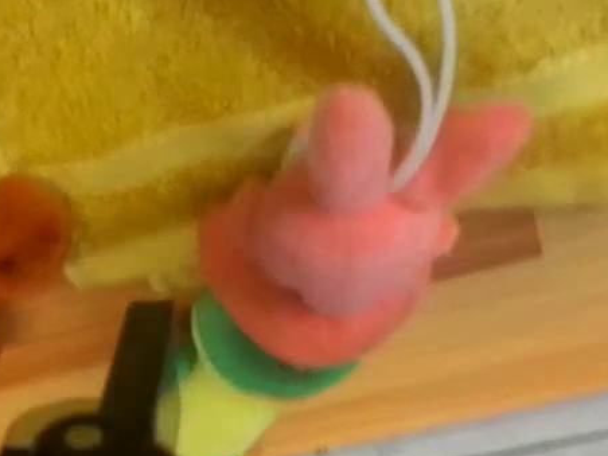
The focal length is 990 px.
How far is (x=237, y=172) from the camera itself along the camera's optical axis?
8.43 inches

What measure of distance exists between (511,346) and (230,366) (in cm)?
7.6

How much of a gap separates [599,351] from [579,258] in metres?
0.031

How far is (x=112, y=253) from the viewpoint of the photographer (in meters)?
0.228

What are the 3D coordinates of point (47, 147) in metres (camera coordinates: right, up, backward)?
(-0.056, 0.018, -0.214)

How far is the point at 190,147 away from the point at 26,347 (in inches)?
3.34

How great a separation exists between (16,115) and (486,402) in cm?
14.2

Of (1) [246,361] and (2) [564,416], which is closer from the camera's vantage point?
(1) [246,361]

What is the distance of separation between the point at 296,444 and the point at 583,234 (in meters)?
0.099

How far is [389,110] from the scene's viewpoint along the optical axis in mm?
200

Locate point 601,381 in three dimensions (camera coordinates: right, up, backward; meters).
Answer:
(0.078, -0.040, -0.259)

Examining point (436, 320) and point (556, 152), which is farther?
point (436, 320)

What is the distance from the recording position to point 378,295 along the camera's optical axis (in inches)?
7.60

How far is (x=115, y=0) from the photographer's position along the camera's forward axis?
0.651 feet

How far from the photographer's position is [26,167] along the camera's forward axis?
0.714 feet

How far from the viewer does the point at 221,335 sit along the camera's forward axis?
0.727 feet

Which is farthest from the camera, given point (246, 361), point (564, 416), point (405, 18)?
point (564, 416)

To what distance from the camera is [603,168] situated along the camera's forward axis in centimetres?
20.7

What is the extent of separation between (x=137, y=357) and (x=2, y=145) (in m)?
0.100

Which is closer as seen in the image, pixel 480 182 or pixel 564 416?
pixel 480 182

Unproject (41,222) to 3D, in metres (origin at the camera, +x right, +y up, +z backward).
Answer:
(-0.058, 0.001, -0.216)

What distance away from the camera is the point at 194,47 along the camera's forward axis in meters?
0.200

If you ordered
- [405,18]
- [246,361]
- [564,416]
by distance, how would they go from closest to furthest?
[405,18] → [246,361] → [564,416]
